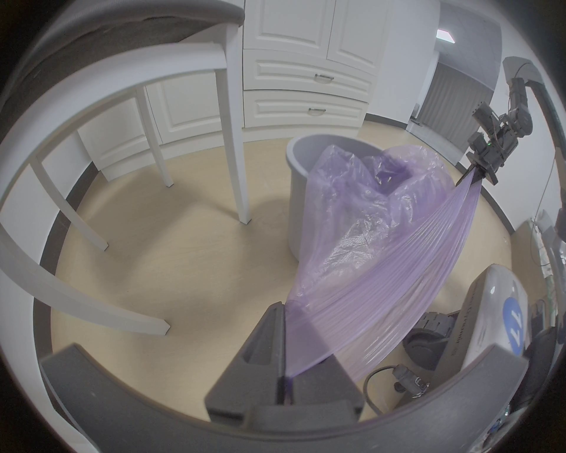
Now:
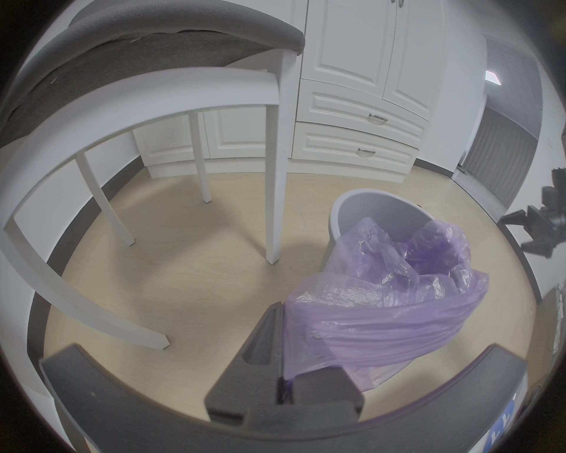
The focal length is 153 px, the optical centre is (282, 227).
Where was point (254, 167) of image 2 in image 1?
[210, 143]
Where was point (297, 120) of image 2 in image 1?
[245, 89]
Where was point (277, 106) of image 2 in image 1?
[225, 70]
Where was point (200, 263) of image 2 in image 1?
[178, 241]
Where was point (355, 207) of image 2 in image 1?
[309, 149]
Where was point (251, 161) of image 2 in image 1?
[205, 138]
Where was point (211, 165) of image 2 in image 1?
[166, 150]
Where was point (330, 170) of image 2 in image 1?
[285, 133]
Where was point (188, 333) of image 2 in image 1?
[184, 309]
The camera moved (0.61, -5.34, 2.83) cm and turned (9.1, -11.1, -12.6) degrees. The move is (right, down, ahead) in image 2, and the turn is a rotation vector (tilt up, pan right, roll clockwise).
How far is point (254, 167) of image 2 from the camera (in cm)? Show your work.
In image 1: (210, 143)
Lens distortion: too large to triangulate
Depth ≈ 75.2 cm
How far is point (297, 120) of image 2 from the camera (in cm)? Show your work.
In image 1: (245, 89)
Lens distortion: too large to triangulate
Depth ≈ 58.9 cm
